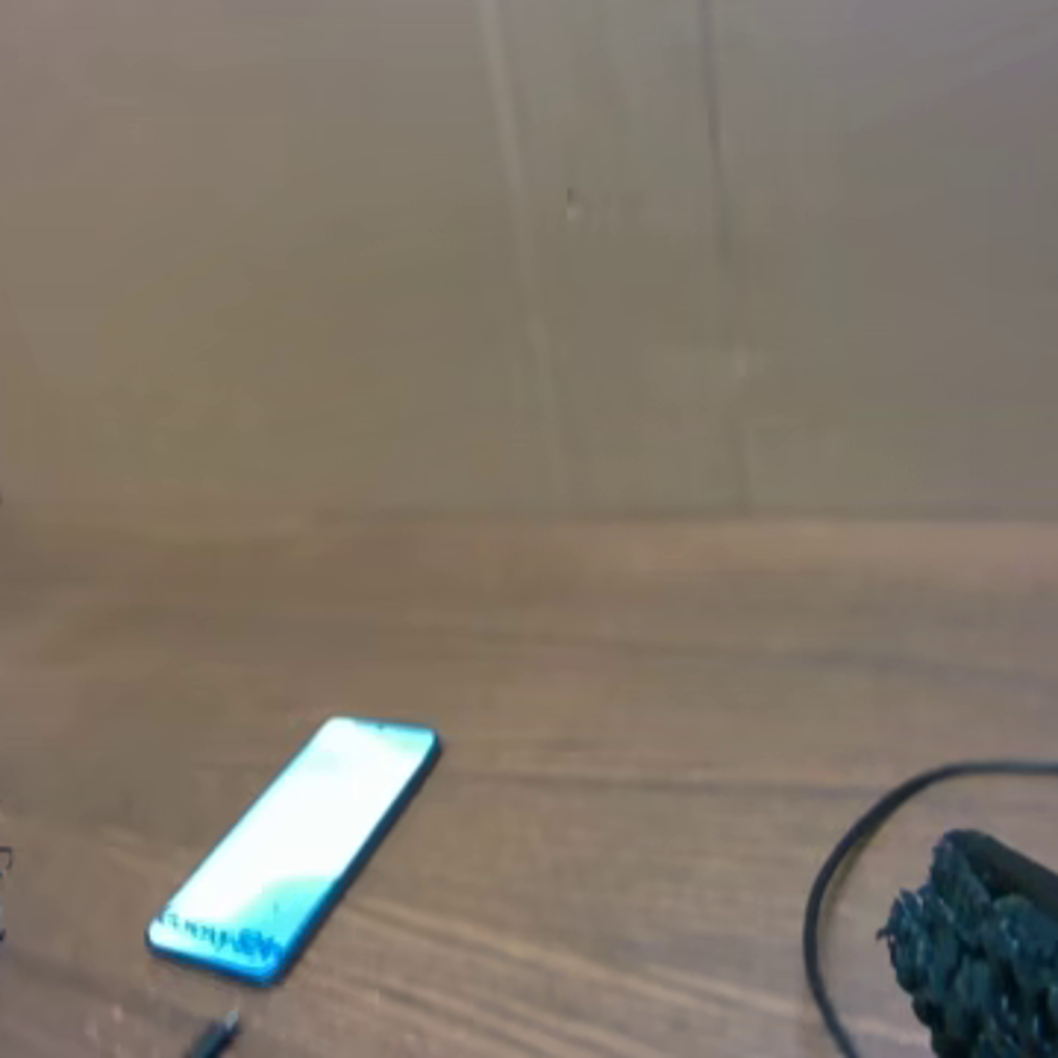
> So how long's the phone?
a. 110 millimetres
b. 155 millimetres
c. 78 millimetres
b.
